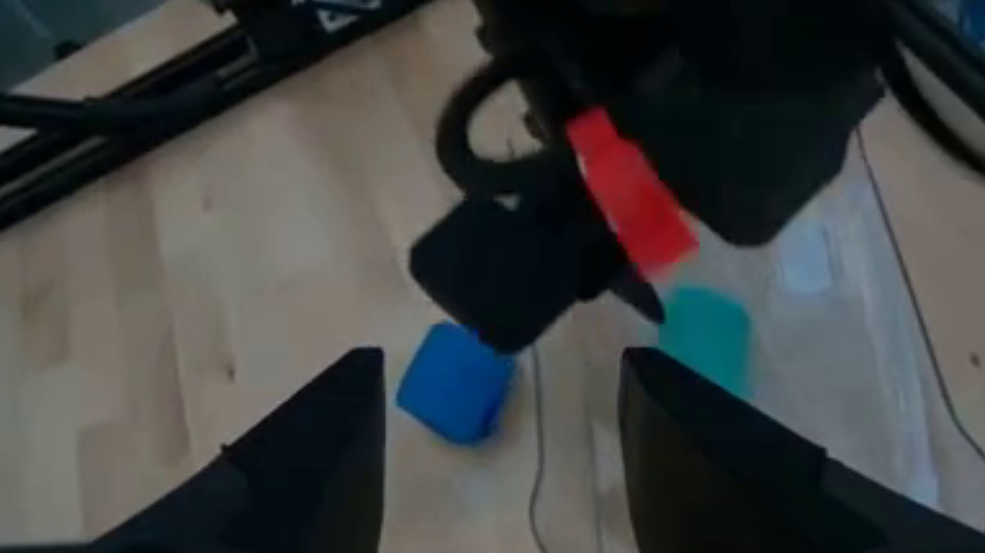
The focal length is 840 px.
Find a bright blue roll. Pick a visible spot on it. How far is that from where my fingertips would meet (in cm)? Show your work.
Where the fingertips would meet: pixel (498, 376), depth ≈ 10.9 cm
Bright blue roll: pixel (459, 374), depth ≈ 45.7 cm
Forward = object depth - fingertip depth = 45.7 - 10.9 = 34.8 cm
Right of the fingertips ≈ 1.2 cm
Down from the fingertips ≈ 5.8 cm
Distance = √(forward² + right² + down²) = √(34.8² + 1.2² + 5.8²) = 35.3 cm
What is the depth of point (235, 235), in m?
0.628
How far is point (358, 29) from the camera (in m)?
0.687
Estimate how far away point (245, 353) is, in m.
0.568
